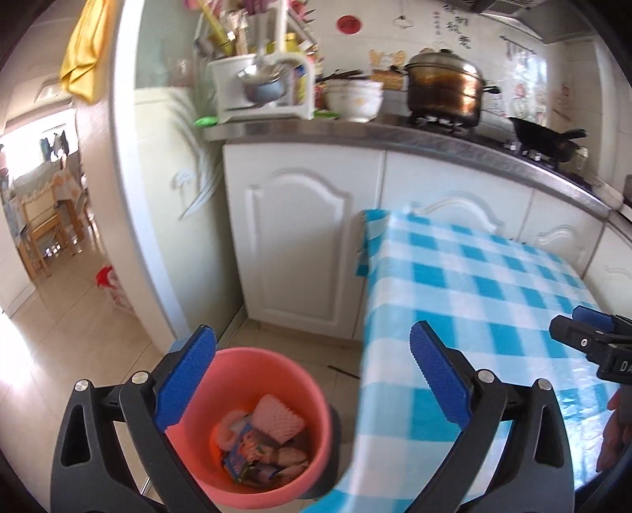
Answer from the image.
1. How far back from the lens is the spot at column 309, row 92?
~43.6 cm
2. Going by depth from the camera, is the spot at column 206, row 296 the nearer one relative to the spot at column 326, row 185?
No
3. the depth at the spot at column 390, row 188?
~51.8 cm
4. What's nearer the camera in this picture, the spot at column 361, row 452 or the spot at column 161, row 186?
The spot at column 361, row 452
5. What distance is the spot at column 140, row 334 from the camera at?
~87.8 cm
